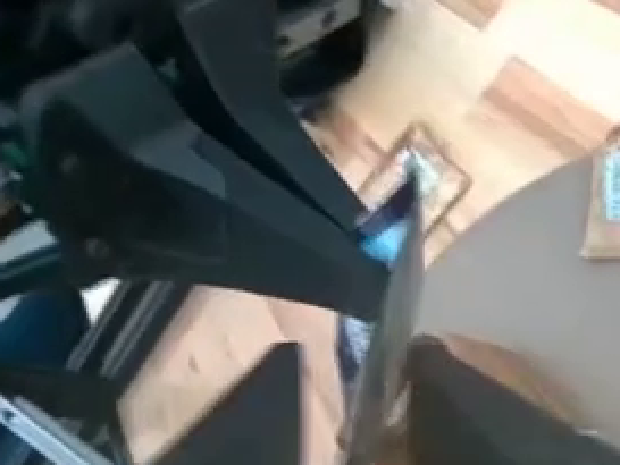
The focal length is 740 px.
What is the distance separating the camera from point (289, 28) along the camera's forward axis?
0.706 ft

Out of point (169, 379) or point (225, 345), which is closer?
point (225, 345)

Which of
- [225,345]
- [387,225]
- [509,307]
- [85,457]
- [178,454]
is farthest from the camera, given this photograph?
[85,457]

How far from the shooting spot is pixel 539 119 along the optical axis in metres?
0.394

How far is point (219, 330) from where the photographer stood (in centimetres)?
56.4

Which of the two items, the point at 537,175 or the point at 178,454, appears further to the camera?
the point at 537,175

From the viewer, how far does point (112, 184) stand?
15.9 cm

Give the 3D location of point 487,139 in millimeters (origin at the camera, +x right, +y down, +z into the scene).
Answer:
(99, -52, 416)

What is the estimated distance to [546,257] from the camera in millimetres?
368

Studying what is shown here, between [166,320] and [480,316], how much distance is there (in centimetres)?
31.5

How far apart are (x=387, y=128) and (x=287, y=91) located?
0.832 feet

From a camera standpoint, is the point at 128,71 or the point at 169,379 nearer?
the point at 128,71

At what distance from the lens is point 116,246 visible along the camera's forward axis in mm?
172

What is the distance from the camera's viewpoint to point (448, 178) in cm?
42.6

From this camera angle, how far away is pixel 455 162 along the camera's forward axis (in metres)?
0.430

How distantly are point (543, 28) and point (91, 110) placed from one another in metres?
0.320

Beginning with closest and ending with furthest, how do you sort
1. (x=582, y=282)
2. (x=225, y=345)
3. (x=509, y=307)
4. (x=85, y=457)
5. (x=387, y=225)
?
(x=387, y=225), (x=582, y=282), (x=509, y=307), (x=225, y=345), (x=85, y=457)

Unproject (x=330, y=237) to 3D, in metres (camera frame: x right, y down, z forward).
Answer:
(0.004, 0.001, 0.153)

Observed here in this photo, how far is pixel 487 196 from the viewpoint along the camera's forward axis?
406 mm

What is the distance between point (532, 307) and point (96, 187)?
0.264m

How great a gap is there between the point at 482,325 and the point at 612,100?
5.08 inches

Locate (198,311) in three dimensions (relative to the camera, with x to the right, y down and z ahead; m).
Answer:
(-0.090, 0.065, 0.592)

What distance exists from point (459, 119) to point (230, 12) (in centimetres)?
28.0
